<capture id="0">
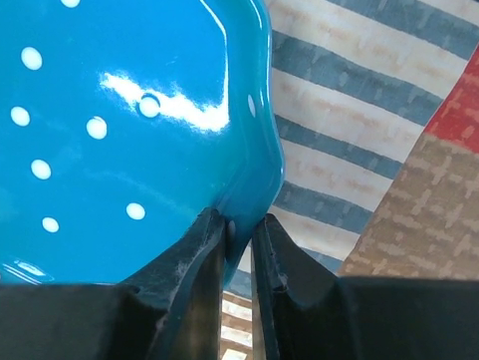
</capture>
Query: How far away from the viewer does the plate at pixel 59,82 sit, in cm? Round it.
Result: 14 cm
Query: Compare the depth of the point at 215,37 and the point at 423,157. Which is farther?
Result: the point at 423,157
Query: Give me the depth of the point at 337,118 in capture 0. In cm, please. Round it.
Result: 15 cm
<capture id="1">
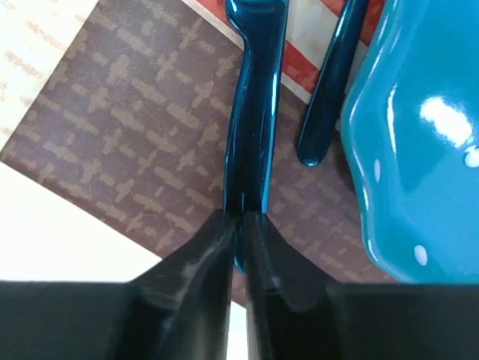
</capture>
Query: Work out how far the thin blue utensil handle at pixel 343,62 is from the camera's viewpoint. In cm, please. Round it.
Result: 13 cm
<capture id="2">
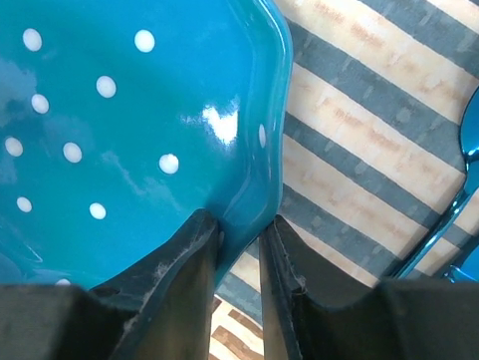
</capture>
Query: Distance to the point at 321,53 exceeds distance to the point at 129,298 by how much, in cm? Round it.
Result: 6 cm
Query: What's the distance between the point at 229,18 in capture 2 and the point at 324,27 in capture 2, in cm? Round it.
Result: 3 cm
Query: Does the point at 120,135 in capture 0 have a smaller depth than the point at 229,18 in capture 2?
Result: no
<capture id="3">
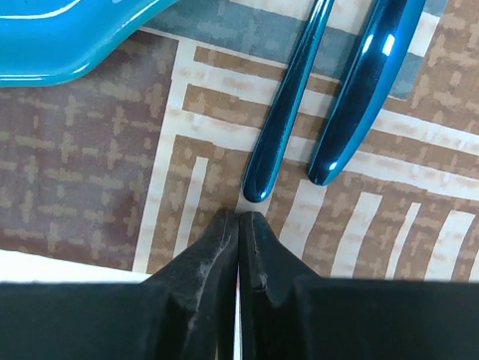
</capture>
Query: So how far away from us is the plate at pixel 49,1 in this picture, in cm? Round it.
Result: 11 cm
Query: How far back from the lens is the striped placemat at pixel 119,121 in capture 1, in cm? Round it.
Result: 14 cm
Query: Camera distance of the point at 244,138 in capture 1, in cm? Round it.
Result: 13 cm
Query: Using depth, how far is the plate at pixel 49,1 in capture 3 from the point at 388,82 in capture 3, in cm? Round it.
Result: 11 cm
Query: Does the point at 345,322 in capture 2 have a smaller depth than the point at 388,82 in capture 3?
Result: yes
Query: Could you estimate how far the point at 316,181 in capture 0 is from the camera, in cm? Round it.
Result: 16 cm
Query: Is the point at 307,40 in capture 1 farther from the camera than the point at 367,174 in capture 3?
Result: no
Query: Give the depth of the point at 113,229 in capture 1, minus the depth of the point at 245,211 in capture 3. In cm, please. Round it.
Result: 2 cm
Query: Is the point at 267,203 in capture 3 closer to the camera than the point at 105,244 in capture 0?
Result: yes
